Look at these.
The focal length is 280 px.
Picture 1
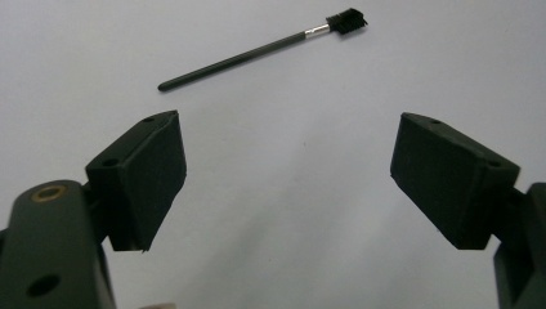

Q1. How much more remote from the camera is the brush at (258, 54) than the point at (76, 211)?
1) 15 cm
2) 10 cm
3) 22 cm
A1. 1

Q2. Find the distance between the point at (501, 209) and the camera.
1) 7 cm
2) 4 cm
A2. 1

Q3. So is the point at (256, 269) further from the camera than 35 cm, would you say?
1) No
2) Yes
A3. 1

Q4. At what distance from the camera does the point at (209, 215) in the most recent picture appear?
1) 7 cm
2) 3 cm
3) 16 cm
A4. 3

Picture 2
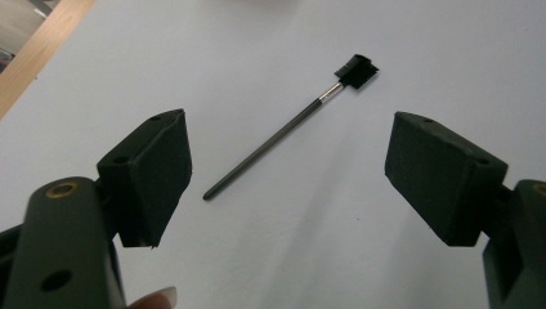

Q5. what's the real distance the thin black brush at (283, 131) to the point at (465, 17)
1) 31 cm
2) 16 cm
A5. 2

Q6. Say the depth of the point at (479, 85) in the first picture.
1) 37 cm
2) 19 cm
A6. 2

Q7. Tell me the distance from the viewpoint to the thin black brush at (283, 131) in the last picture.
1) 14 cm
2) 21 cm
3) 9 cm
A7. 2

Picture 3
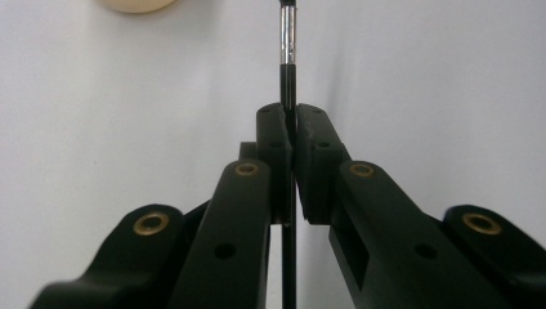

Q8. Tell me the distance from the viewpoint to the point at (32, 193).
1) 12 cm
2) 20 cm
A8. 2

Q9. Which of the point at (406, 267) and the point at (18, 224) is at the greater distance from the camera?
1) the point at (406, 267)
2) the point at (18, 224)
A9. 2

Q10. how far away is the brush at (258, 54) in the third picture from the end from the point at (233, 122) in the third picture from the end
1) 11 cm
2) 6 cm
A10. 2

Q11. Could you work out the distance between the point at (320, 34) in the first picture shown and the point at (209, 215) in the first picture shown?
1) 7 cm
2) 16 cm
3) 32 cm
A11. 2

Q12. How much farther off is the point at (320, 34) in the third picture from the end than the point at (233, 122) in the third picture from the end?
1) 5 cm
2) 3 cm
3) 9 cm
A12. 2

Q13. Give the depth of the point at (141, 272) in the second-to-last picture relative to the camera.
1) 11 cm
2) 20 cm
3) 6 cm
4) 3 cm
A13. 2

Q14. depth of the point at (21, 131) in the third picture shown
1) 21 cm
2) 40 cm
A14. 1

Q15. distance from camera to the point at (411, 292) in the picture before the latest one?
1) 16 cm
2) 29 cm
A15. 1

